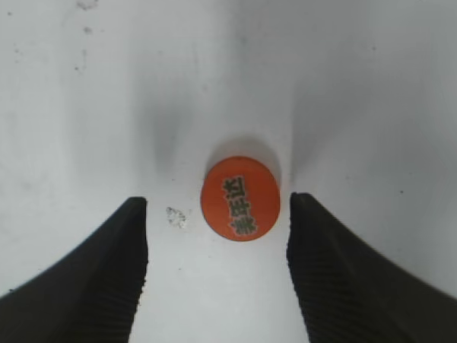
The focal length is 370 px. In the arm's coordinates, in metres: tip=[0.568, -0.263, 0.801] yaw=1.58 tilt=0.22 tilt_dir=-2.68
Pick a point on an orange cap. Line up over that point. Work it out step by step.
Orange cap: at (239, 198)
Where the gripper would land: (220, 213)
Offset right in the picture ~ 0.006 m
Offset up in the picture ~ 0.005 m
Picture right, in the arm's axes = (cos(yaw), sin(yaw)) = (cos(1.58), sin(1.58)) = (-0.009, 1.000)
Picture up, in the arm's axes = (-sin(yaw), cos(yaw)) = (-1.000, -0.009)
Move = offset right * picture right + offset up * picture up = 0.006 * (-0.009, 1.000) + 0.005 * (-1.000, -0.009) = (-0.005, 0.006) m
Goal = tip + move = (0.568, -0.263) + (-0.005, 0.006) = (0.563, -0.257) m
Distance to move = sqrt((-0.005)**2 + 0.006**2) = 0.008 m
Already lined up (within 0.02 m)? 0.008 < 0.02, so yes
